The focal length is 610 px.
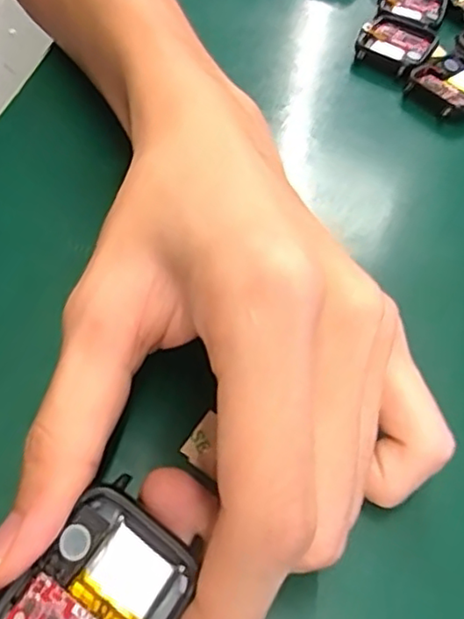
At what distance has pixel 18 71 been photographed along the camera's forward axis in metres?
1.412

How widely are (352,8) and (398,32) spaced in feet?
0.185

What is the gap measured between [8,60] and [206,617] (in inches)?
61.08

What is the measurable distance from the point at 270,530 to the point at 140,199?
3.66 inches

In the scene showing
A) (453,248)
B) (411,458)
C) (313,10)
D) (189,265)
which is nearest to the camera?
(189,265)

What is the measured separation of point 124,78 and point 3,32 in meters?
1.612

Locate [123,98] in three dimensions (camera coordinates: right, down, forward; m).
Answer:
(-0.041, -0.079, 0.218)

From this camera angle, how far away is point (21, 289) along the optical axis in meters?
0.209

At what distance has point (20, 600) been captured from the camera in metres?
0.151

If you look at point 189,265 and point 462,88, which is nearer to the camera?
point 189,265

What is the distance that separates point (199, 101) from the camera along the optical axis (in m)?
0.200

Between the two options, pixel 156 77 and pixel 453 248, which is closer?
pixel 156 77

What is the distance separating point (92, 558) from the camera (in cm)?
15.6

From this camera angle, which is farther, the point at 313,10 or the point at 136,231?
the point at 313,10

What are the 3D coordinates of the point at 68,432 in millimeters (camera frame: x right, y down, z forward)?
(-40, 29, 155)

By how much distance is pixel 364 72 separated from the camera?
313 millimetres

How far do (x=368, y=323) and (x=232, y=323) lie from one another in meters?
0.034

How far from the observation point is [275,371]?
0.433 ft

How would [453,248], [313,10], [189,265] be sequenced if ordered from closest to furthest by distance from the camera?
1. [189,265]
2. [453,248]
3. [313,10]

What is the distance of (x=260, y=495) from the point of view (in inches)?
5.13

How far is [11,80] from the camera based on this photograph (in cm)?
139.2

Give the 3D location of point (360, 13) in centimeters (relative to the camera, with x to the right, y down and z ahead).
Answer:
(8.0, -18.4, 36.0)
